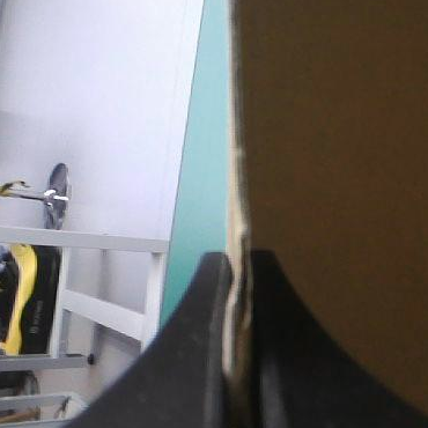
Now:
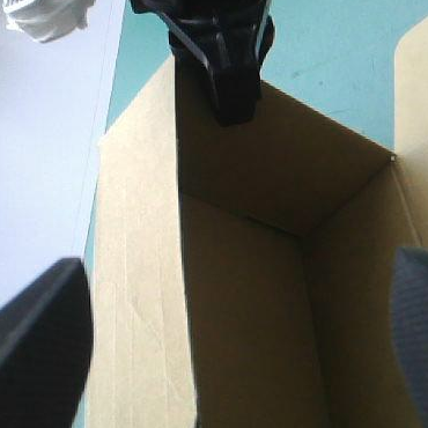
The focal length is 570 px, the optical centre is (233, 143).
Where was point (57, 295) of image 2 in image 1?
on the gripper
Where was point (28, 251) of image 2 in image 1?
[139, 44]
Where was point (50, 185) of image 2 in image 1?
out of view
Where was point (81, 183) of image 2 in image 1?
out of view
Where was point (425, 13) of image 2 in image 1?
out of view
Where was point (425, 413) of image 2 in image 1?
on the gripper
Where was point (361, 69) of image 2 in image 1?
out of view
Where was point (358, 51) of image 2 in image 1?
out of view
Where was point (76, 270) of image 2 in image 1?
on the gripper
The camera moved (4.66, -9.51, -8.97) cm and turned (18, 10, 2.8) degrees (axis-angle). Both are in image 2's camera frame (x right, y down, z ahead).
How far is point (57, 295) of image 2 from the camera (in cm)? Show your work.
Match in image 1: it moves with the camera, so can't triangulate
Depth ≈ 10.0 cm
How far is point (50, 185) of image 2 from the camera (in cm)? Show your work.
Match in image 1: out of view, so can't triangulate
Depth ≈ 264.3 cm
